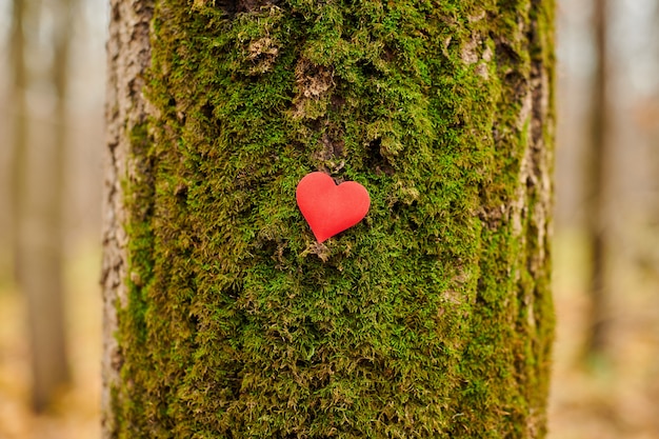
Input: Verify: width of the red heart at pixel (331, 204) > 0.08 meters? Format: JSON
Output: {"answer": false}
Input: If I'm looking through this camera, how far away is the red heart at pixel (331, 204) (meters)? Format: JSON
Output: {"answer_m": 0.46}
